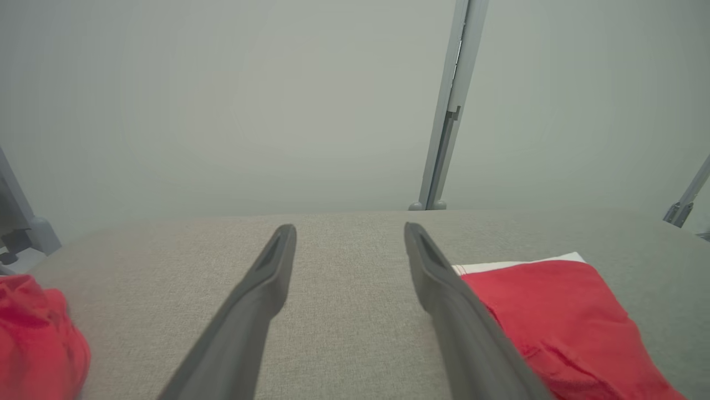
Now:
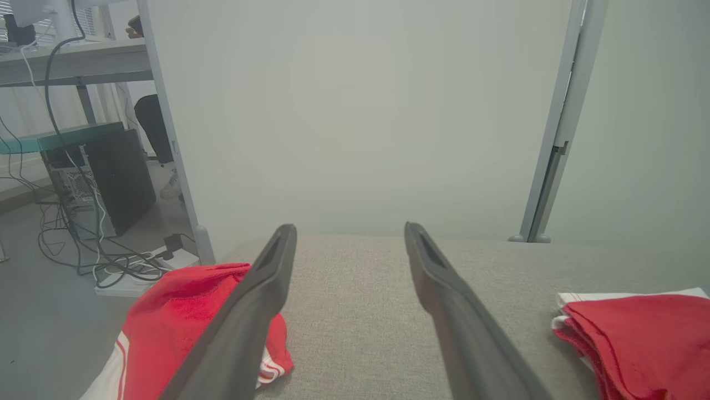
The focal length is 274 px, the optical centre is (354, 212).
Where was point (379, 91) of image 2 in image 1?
[256, 38]
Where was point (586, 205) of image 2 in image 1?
[476, 170]
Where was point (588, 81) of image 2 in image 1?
[477, 44]
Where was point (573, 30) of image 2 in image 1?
out of view
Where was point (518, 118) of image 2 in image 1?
[412, 79]
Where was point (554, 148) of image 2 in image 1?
[448, 113]
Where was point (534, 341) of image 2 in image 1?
[418, 328]
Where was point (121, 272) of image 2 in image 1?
out of view
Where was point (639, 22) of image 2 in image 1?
out of view
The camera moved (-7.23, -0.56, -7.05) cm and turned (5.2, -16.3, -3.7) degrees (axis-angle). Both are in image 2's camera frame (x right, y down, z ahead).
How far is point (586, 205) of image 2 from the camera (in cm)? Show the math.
Match in image 1: (476, 170)
Lens distortion: small
With the camera's turn undone = (476, 170) rotated by (-5.2, 16.3, 3.7) degrees = (587, 202)
Parallax in y = 202 - 205 = -3 px, too small to triangulate
Depth ≈ 71.4 cm
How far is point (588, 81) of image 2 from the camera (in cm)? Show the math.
Match in image 1: (477, 44)
Lens distortion: too large to triangulate
Depth ≈ 60.1 cm
